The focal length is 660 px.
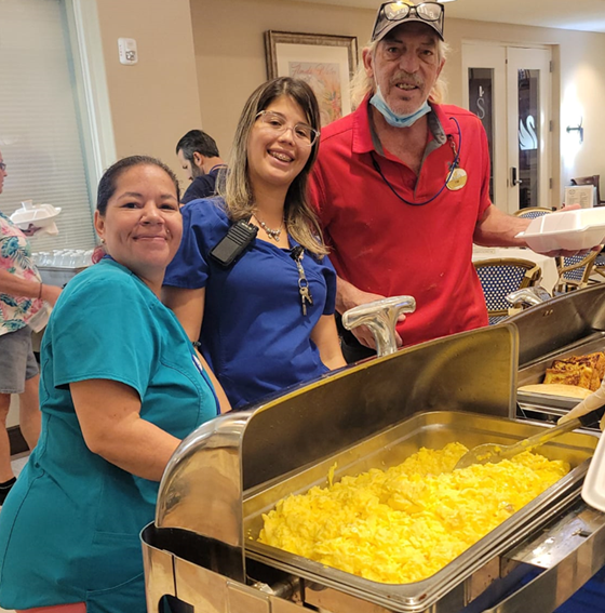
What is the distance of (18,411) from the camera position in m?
3.99

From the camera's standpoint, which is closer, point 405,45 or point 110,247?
point 110,247

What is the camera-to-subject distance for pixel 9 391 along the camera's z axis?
3409 mm

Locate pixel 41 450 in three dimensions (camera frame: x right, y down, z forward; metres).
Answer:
(-0.47, 0.26, 1.21)

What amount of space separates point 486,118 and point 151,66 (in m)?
5.49

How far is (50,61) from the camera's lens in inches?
165

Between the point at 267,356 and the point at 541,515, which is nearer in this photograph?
the point at 541,515

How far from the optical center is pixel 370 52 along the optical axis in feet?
6.56

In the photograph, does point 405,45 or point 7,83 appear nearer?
point 405,45

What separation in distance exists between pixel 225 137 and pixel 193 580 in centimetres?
523

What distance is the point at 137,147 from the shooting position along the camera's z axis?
4.35 meters

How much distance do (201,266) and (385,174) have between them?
71 centimetres

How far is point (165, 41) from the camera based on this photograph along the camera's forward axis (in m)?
4.41

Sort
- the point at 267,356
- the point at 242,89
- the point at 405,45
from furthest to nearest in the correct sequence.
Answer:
the point at 242,89 > the point at 405,45 > the point at 267,356

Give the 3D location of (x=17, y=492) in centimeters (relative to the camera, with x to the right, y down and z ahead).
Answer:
(-52, 34, 121)

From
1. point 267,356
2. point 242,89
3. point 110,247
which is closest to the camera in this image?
point 110,247

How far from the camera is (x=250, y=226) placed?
5.13ft

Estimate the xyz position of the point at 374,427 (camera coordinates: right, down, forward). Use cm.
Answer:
(14, 24, 131)

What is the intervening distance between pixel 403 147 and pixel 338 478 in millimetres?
1156

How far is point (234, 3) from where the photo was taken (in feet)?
18.7

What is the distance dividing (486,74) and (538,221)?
771 centimetres

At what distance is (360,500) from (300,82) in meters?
1.05

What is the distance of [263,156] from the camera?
5.32 ft
